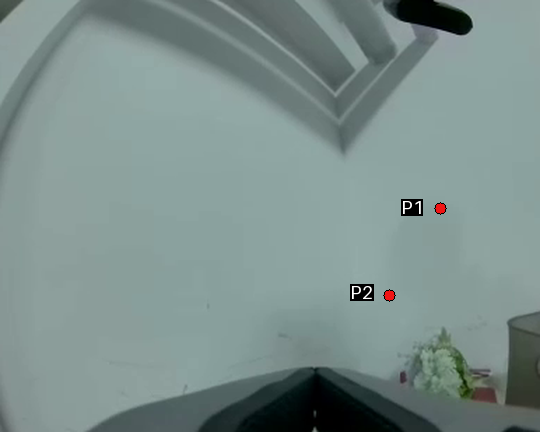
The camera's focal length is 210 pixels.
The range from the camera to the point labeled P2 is 60.0 cm.
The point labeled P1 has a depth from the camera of 53.5 cm.
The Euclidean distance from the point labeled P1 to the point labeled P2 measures 33.5 cm.
